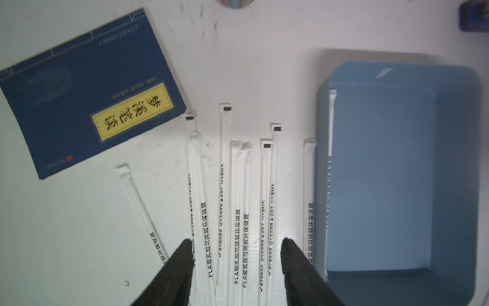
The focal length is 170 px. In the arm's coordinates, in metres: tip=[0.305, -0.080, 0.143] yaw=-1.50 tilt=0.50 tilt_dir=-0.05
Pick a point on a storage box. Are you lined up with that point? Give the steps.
Storage box: at (396, 255)
Where the gripper would land: (235, 195)
Gap right in the picture ≈ 0.220 m
Gap up in the picture ≈ -0.079 m
Picture right, in the arm's axes = (cos(yaw), sin(yaw)) = (cos(-1.50), sin(-1.50)) = (0.071, -0.997)
Picture up, in the arm's axes = (-sin(yaw), cos(yaw)) = (0.997, 0.071)
Move = gap right × picture right + gap up × picture up = 0.220 × (0.071, -0.997) + (-0.079) × (0.997, 0.071) = (-0.063, -0.225) m
Target = tip + move = (0.305, -0.080) + (-0.063, -0.225) = (0.242, -0.305) m
Length of the move = √((-0.063)² + (-0.225)²) = 0.234 m
Lined up (within 0.02 m)? 0.234 ≥ 0.02, so no
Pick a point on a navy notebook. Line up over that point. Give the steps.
Navy notebook: at (94, 91)
Where the gripper would land: (235, 195)
Gap right in the picture ≈ -0.167 m
Gap up in the picture ≈ 0.119 m
Picture right, in the arm's axes = (cos(yaw), sin(yaw)) = (cos(-1.50), sin(-1.50)) = (0.071, -0.997)
Picture up, in the arm's axes = (-sin(yaw), cos(yaw)) = (0.997, 0.071)
Move = gap right × picture right + gap up × picture up = -0.167 × (0.071, -0.997) + 0.119 × (0.997, 0.071) = (0.107, 0.175) m
Target = tip + move = (0.305, -0.080) + (0.107, 0.175) = (0.412, 0.095) m
Length of the move = √(0.107² + 0.175²) = 0.205 m
Lined up already (within 0.02 m)? 0.205 ≥ 0.02, so no
